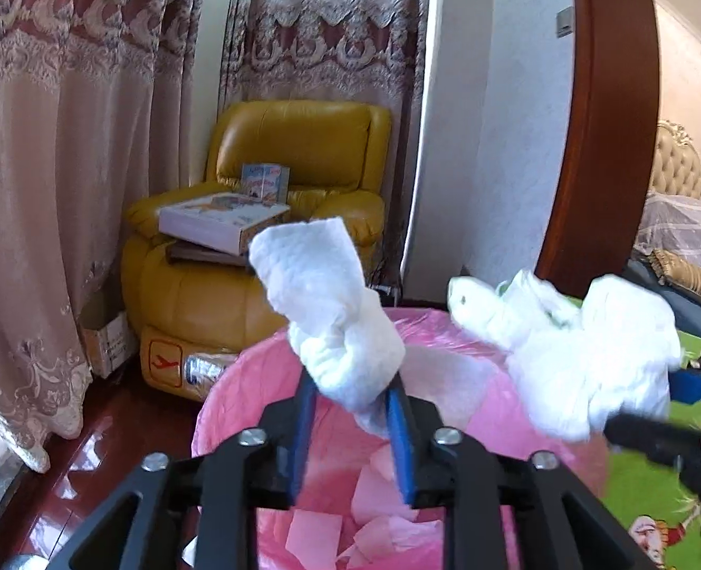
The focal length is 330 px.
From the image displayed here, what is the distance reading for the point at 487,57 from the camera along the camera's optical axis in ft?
3.689

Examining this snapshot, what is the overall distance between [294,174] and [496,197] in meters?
0.847

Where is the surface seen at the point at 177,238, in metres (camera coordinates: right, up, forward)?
(-0.521, 0.144, 0.878)

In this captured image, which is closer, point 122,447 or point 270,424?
point 270,424

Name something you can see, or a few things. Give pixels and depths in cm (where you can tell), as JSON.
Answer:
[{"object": "yellow armchair", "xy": [211, 292], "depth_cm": 86.5}, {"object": "bag", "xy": [545, 468], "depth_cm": 5.9}, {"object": "pink-lined trash bin", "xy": [226, 403], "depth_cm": 20.9}, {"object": "crumpled white paper towel", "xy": [331, 313], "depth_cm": 10.3}, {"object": "bed", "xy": [690, 234]}]

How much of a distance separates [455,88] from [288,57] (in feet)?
2.931

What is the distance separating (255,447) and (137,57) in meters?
1.390

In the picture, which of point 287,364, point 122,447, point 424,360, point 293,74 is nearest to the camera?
point 424,360

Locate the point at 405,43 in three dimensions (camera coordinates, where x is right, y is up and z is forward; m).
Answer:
(0.270, 1.212, 1.282)

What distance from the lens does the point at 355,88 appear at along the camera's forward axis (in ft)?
4.792

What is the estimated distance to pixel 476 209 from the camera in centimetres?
135.1

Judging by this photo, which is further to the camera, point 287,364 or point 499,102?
point 499,102

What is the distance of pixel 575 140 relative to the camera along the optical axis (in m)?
0.554

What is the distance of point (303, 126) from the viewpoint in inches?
51.63

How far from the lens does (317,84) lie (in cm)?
148.3

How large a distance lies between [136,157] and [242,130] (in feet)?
1.685

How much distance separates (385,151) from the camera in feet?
4.603

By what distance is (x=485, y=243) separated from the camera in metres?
1.209
